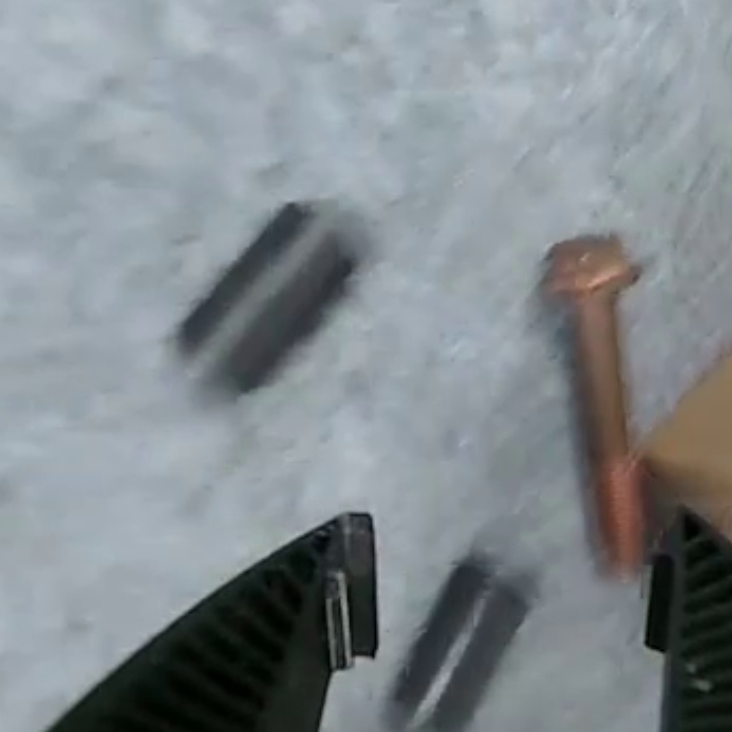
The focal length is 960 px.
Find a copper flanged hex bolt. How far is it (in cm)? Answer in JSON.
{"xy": [589, 269], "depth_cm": 19.1}
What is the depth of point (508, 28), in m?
0.187
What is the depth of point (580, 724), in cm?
21.7
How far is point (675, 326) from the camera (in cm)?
20.6
